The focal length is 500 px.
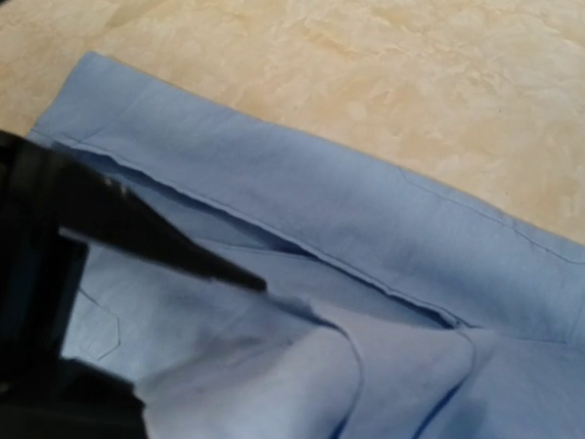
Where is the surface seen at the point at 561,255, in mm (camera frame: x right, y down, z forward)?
(150, 20, 259)

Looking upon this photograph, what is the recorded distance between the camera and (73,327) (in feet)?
1.016

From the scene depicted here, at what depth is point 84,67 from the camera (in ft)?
1.421

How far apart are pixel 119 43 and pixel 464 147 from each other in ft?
1.070

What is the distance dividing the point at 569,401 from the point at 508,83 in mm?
216

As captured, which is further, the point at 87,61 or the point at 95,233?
the point at 87,61

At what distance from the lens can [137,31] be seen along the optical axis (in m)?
0.444

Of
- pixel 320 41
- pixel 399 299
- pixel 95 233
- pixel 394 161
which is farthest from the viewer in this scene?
pixel 320 41

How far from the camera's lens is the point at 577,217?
0.904ft

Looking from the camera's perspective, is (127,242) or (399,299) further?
(399,299)

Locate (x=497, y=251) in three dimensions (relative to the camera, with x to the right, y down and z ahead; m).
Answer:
(0.116, 0.018, 0.269)

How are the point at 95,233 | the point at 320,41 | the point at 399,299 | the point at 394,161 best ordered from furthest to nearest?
the point at 320,41 > the point at 394,161 > the point at 399,299 > the point at 95,233

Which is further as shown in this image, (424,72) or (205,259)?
(424,72)

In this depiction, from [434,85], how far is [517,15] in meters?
0.100

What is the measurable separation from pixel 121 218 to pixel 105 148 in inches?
9.98

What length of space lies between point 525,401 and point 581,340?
4.7 cm

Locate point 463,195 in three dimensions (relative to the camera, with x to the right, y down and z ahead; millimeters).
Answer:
(103, -15, 292)

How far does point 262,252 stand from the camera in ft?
0.988

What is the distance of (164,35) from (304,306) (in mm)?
298

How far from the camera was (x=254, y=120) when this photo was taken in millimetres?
360

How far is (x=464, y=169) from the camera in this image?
0.306 m

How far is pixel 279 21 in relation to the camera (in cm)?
40.5

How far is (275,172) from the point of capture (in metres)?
0.327
